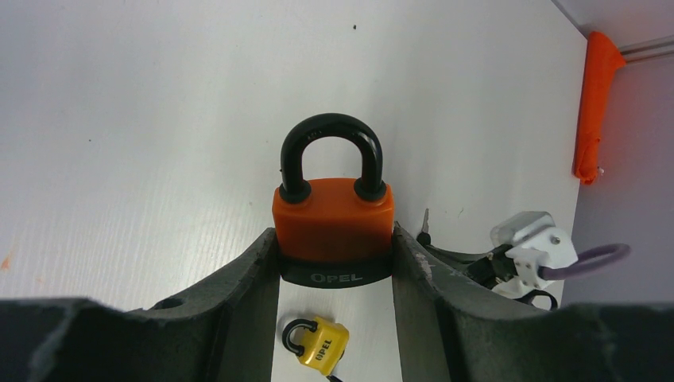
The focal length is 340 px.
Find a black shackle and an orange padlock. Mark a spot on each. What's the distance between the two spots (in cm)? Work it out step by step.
Black shackle: pixel (326, 125), depth ≈ 10.4 cm
Orange padlock: pixel (333, 211), depth ≈ 12.1 cm
Offset across the image ≈ 2.7 cm
Depth offset = 12.1 − 10.4 = 1.7 cm
Distance = √(offset across the image² + depth offset²) = √(2.7² + 1.7²) = 3.2 cm
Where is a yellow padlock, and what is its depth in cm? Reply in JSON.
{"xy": [319, 350], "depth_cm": 33.2}
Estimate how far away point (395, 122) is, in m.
0.401
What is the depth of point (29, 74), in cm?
22.0
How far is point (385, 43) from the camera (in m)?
0.386
